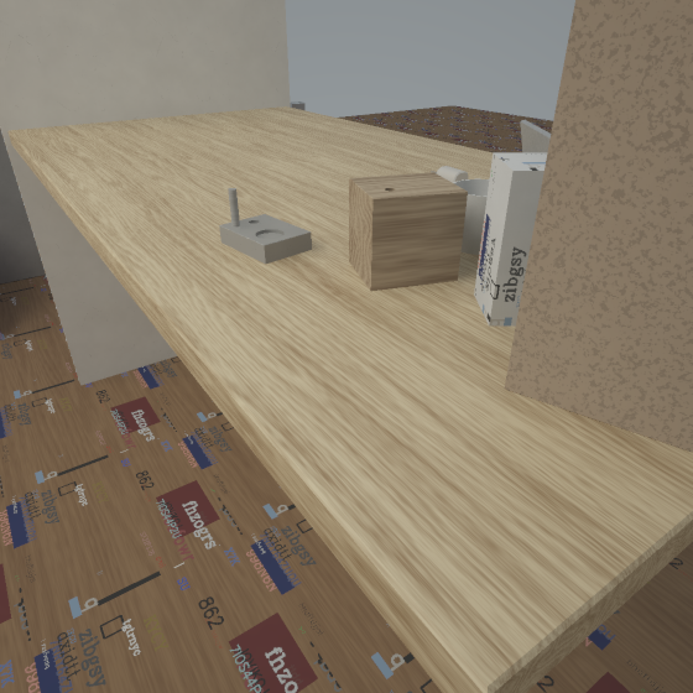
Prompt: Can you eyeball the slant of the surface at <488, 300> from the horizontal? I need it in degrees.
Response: 89 deg

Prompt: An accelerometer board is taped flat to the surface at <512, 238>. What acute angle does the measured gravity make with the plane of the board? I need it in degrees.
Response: 0 deg

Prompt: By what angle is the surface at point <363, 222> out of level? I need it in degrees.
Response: 90 deg

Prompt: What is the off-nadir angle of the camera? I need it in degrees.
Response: 59 deg

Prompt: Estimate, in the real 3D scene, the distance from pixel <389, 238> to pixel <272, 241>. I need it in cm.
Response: 11.9 cm

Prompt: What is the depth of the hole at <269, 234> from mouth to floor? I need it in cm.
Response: 0.3 cm

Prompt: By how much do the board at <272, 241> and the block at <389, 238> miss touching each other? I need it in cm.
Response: 4.7 cm

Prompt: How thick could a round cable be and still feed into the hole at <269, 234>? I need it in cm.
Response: 2.7 cm

